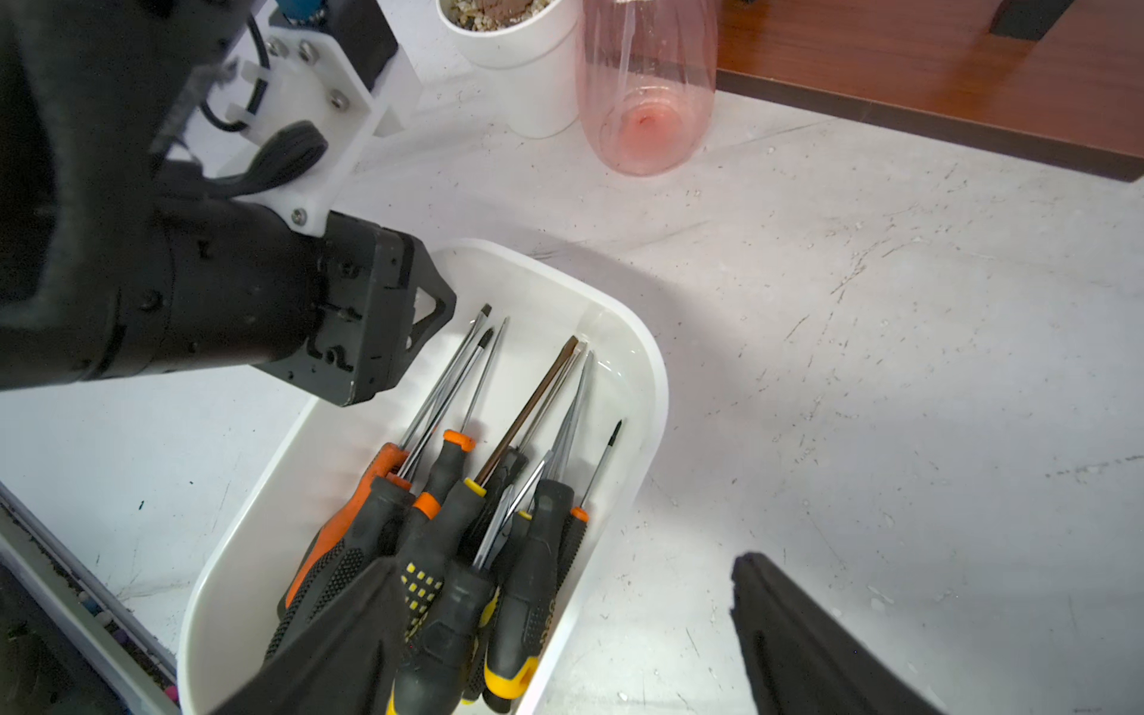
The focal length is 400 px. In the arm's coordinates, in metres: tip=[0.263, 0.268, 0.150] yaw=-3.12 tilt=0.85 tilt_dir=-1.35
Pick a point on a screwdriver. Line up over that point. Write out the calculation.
Screwdriver: pixel (578, 517)
Going straight down, the gripper lands at: (621, 544)
Error right in the picture ≈ -0.022 m
Error up in the picture ≈ 0.012 m
Picture right, in the arm's axes = (cos(yaw), sin(yaw)) = (cos(-3.12), sin(-3.12)) = (-1.000, -0.022)
Picture up, in the arm's axes = (-sin(yaw), cos(yaw)) = (0.022, -1.000)
Move = error right · picture right + error up · picture up = -0.022 · (-1.000, -0.022) + 0.012 · (0.022, -1.000) = (0.022, -0.012) m
Target = tip + move = (0.263, 0.268) + (0.022, -0.012) = (0.285, 0.256) m
Distance to move = √(0.022² + (-0.012)²) = 0.025 m
Lined up before the move (within 0.02 m)? 0.025 ≥ 0.02, so no
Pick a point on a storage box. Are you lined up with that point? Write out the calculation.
Storage box: pixel (307, 482)
Going straight down, the gripper lands at: (621, 544)
Error right in the picture ≈ -0.174 m
Error up in the picture ≈ 0.029 m
Picture right, in the arm's axes = (cos(yaw), sin(yaw)) = (cos(-3.12), sin(-3.12)) = (-1.000, -0.022)
Picture up, in the arm's axes = (-sin(yaw), cos(yaw)) = (0.022, -1.000)
Move = error right · picture right + error up · picture up = -0.174 · (-1.000, -0.022) + 0.029 · (0.022, -1.000) = (0.175, -0.025) m
Target = tip + move = (0.263, 0.268) + (0.175, -0.025) = (0.438, 0.243) m
Distance to move = √(0.175² + (-0.025)²) = 0.177 m
Lined up (within 0.02 m)? 0.177 ≥ 0.02, so no
